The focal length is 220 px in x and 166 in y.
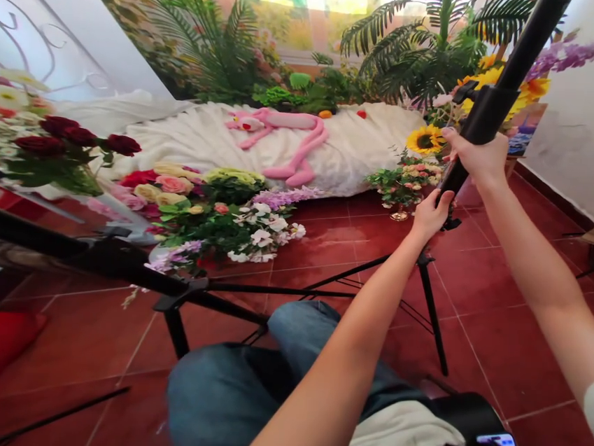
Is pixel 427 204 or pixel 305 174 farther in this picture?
pixel 305 174

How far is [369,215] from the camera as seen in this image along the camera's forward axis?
1.558 m

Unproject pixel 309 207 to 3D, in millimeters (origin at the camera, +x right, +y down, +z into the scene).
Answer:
(87, -149, 1752)

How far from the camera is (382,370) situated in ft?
1.359

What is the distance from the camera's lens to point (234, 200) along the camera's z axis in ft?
3.975

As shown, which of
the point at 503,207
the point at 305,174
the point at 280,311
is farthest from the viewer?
the point at 305,174

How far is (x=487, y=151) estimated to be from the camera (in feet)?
0.697

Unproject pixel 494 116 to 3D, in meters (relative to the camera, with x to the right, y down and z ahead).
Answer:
(0.213, -0.164, 0.188)

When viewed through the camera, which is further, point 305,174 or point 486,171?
point 305,174

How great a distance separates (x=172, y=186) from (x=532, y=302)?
1.426 meters

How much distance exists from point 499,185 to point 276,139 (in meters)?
1.641

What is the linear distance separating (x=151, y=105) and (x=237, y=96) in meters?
0.639

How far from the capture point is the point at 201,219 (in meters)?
1.278

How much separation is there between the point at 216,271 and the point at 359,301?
0.925m

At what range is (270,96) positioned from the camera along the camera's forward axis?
6.469ft

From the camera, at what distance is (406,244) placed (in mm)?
324

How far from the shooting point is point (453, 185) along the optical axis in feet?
0.983

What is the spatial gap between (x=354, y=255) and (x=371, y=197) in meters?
0.645

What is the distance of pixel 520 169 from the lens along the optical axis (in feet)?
5.575

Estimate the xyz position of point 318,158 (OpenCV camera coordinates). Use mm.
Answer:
(123, -521, 1415)

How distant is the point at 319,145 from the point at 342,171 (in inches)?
11.14

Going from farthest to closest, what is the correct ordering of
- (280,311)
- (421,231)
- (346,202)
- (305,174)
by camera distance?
(346,202) > (305,174) > (280,311) > (421,231)
